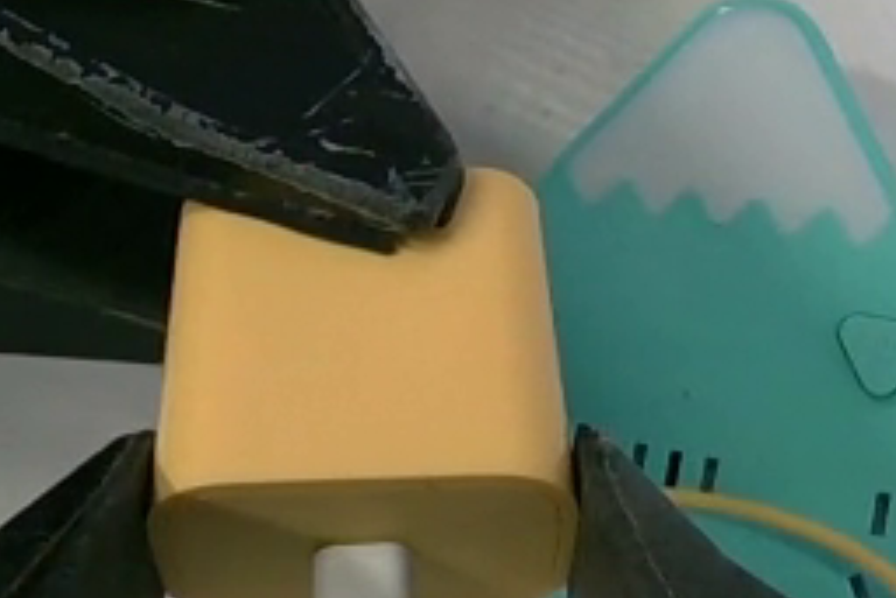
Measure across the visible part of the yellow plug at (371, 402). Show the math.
True size ≈ 4.0 cm
Edges: (161, 425), (557, 383)
Apparent size = √((557 − 161)² + (425 − 383)²) = 398 px
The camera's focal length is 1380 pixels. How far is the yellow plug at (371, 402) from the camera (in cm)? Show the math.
Distance = focal length × true size / apparent size = 1380 × 4.0 / 398 = 13.9 cm
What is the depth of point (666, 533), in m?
0.113
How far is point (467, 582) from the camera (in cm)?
14.1
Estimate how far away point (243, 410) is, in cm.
13.5
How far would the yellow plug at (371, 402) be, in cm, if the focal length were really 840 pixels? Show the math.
Distance = focal length × true size / apparent size = 840 × 4.0 / 398 = 8.4 cm
